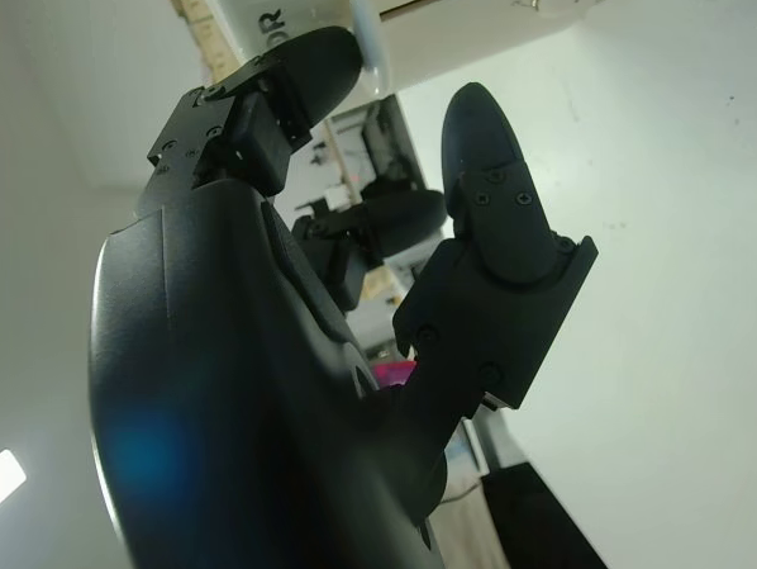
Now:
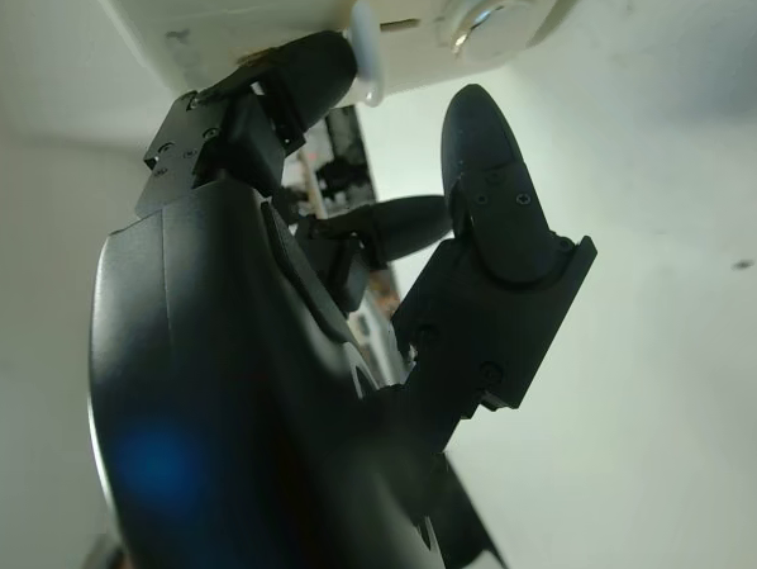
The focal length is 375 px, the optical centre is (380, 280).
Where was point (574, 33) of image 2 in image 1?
out of view
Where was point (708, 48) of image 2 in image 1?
out of view
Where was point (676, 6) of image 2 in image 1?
out of view
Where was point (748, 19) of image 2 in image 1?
out of view
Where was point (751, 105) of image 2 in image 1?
out of view
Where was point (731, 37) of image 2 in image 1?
out of view
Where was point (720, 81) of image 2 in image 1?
out of view
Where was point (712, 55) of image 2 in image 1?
out of view
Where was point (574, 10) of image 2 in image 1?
out of view
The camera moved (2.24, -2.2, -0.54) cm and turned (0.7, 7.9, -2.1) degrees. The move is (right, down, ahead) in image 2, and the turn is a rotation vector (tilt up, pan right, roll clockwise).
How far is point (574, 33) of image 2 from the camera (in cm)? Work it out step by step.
Same point in image 1: out of view, so can't triangulate
Depth ≈ 19.5 cm
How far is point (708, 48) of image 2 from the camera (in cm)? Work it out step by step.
Same point in image 1: out of view, so can't triangulate
Depth ≈ 14.0 cm
